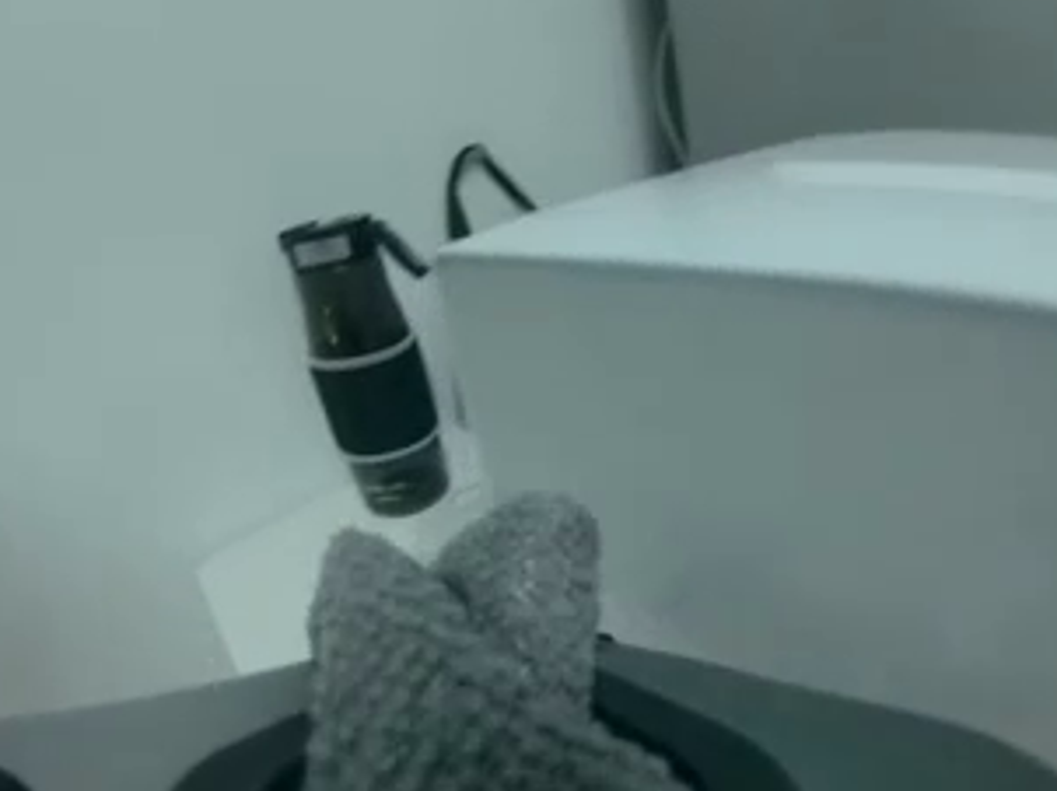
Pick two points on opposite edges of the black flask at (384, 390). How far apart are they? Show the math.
Physical size: about 24.2 cm
Edges: (342, 217), (414, 513)
Apparent size = sqrt((414 - 342)^2 + (513 - 217)^2) = 305 px
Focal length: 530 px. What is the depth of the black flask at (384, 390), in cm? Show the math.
Distance = focal length * physical size / apparent size = 530 * 24.2 / 305 = 42.1 cm
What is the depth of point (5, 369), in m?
0.31
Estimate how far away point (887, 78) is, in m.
0.44
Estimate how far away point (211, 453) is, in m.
0.42
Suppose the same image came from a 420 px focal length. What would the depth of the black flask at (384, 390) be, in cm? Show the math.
Distance = focal length * physical size / apparent size = 420 * 24.2 / 305 = 33.3 cm
